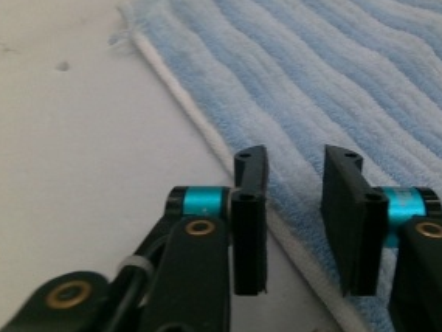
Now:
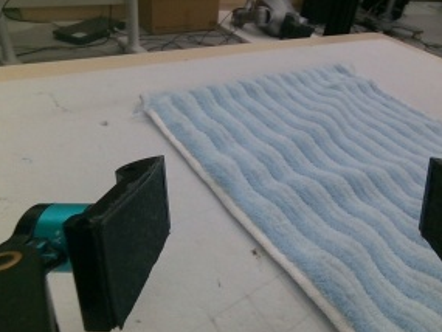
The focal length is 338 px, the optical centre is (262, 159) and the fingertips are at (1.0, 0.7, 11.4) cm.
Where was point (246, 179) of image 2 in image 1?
[311, 168]
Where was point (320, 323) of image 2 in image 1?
out of view
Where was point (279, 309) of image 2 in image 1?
out of view
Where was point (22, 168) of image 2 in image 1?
out of view
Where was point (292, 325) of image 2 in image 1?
out of view
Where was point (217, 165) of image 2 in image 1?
[254, 139]
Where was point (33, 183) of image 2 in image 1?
out of view
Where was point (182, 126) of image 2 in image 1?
[189, 57]
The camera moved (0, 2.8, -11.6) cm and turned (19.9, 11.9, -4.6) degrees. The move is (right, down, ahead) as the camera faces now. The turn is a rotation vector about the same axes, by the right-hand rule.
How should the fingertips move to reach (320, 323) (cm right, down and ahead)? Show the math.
Same point in image 1: out of view, so can't triangulate
Depth: about 15.7 cm
Right of the camera = (x - centre x) * depth / focal length = (320 - 262) * 15.7 / 338 = 2.7 cm
Down from the camera = (y - centre y) * depth / focal length = (323 - 159) * 15.7 / 338 = 7.6 cm
Offset = (right, down, depth) - fingertips = (2.7, 7.6, 15.7) - (1.0, 0.7, 11.4) = (1.7, 6.9, 4.3) cm
Between the fingers? no
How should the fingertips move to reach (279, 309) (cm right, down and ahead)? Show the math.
Same point in image 1: out of view, so can't triangulate
Depth: about 15.9 cm
Right of the camera = (x - centre x) * depth / focal length = (279 - 262) * 15.9 / 338 = 0.8 cm
Down from the camera = (y - centre y) * depth / focal length = (309 - 159) * 15.9 / 338 = 7.1 cm
Offset = (right, down, depth) - fingertips = (0.8, 7.1, 15.9) - (1.0, 0.7, 11.4) = (-0.2, 6.4, 4.5) cm
Between the fingers? no
